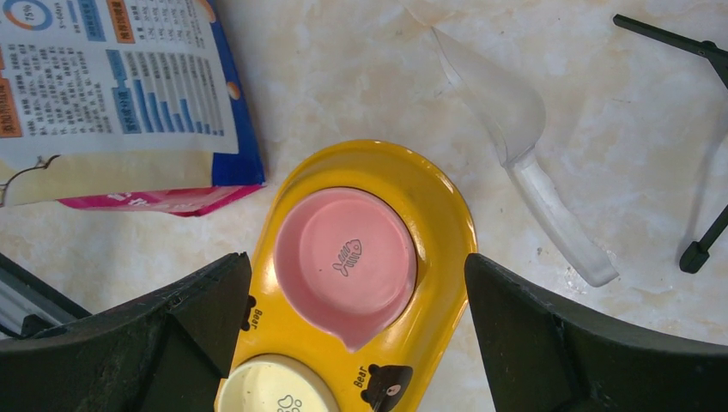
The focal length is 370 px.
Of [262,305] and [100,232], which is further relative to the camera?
[100,232]

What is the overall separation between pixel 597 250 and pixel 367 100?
23.0cm

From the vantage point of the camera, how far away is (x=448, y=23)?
315mm

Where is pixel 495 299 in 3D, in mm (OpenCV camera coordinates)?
(41, 28, 115)

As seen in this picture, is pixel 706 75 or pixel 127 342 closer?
pixel 127 342

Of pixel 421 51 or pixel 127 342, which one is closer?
pixel 127 342

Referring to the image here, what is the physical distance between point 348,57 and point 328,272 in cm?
20.2

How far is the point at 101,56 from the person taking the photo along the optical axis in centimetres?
27.1

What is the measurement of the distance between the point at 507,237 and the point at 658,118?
0.14 metres

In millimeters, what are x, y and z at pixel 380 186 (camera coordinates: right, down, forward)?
(13, -18, 301)

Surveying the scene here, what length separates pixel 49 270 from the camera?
0.52 m

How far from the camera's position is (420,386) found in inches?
13.20

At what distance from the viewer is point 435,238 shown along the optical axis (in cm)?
29.4

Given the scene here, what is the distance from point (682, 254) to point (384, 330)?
9.10 inches

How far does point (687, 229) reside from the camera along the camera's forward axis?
26.9 cm

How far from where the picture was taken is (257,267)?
35.1 cm

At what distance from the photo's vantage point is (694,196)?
26.7 cm
